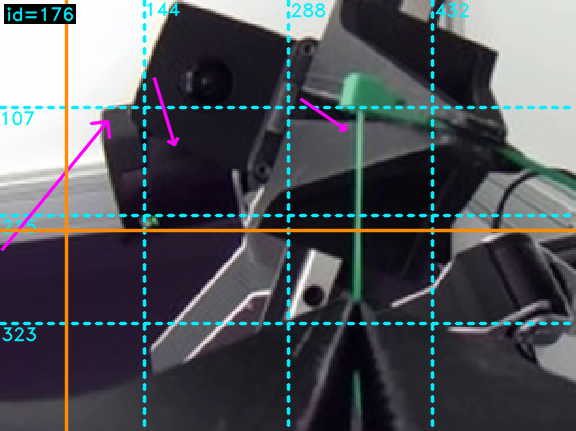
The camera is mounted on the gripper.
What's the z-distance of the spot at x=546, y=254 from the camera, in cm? 47.2 cm
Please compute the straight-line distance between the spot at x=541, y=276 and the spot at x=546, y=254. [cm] 4.1 cm
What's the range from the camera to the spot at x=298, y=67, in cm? 19.3 cm
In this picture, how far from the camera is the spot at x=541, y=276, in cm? 43.9 cm
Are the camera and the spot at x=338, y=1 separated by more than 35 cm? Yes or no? No
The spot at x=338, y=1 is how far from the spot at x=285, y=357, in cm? 11.6 cm
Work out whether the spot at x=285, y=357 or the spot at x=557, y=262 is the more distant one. The spot at x=557, y=262
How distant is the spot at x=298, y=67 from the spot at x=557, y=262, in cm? 34.7 cm
